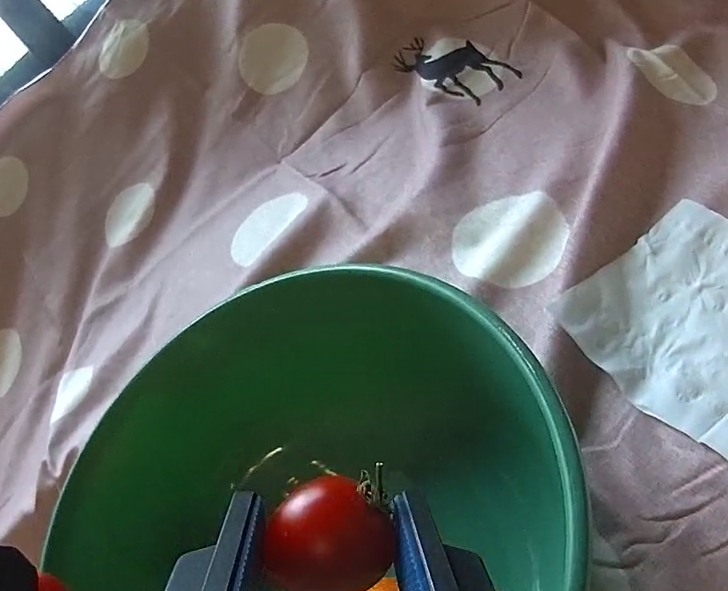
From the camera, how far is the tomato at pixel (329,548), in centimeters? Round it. 10 cm
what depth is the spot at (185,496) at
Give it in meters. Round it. 0.22 m
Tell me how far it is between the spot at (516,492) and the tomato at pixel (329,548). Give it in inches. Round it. 3 in
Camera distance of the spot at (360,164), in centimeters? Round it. 39 cm
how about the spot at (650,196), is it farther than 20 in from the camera No
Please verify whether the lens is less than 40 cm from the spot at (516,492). Yes
